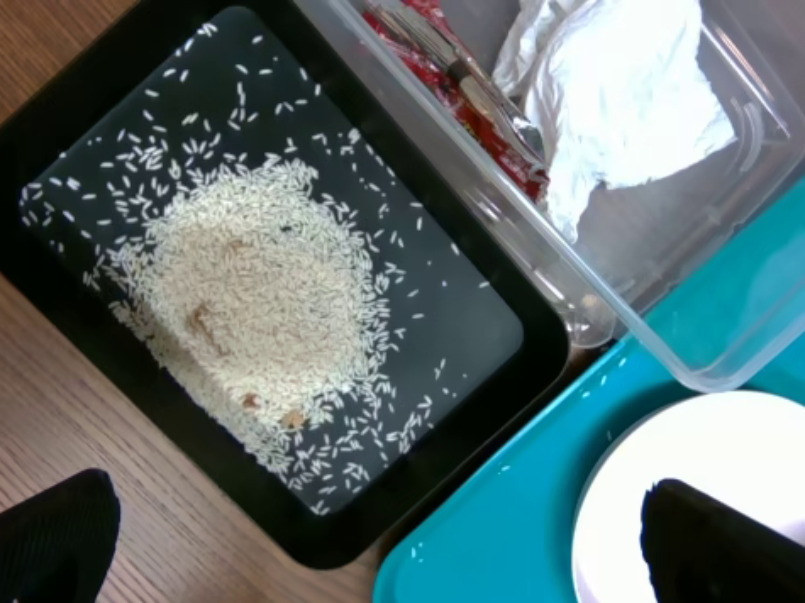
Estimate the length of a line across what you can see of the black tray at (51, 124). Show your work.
Real size ≈ 28.2 cm
Opposite edges: (77, 60), (449, 477)
Size in pixels = sqrt((449 - 77)^2 + (477 - 60)^2) = 559 px
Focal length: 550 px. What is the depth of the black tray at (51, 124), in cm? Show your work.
Distance from the camera = focal length * real size / size in pixels = 550 * 28.2 / 559 = 27.7 cm
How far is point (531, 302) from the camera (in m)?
0.30
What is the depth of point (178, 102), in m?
0.29
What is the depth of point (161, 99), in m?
0.29
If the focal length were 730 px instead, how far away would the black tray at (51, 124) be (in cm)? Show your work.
Distance from the camera = focal length * real size / size in pixels = 730 * 28.2 / 559 = 36.8 cm
